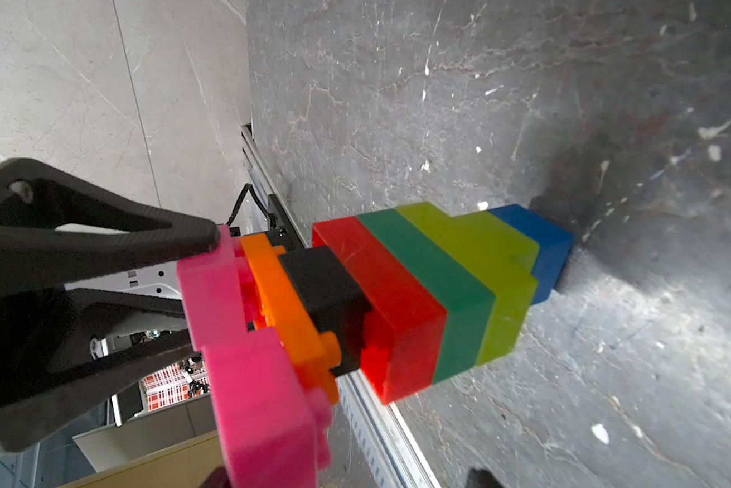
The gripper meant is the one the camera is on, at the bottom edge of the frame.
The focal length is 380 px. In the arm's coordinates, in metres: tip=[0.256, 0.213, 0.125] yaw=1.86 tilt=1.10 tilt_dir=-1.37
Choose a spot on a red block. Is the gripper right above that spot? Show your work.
Red block: at (407, 317)
Where the gripper would land: (358, 485)
Error right in the picture ≈ -0.026 m (measured in the arm's xy plane; from this camera angle, the point appears right of the landing spot)
Error up in the picture ≈ 0.024 m
Picture right, in the arm's axes = (cos(yaw), sin(yaw)) = (cos(1.86), sin(1.86)) = (-0.285, 0.958)
Picture up, in the arm's axes = (-sin(yaw), cos(yaw)) = (-0.958, -0.285)
Move = error right * picture right + error up * picture up = -0.026 * (-0.285, 0.958) + 0.024 * (-0.958, -0.285) = (-0.016, -0.032) m
New position = tip + move = (0.256, 0.213) + (-0.016, -0.032) = (0.240, 0.181) m
Distance to move = sqrt((-0.016)^2 + (-0.032)^2) = 0.036 m
Lined up (within 0.02 m)? 0.036 >= 0.02, so no
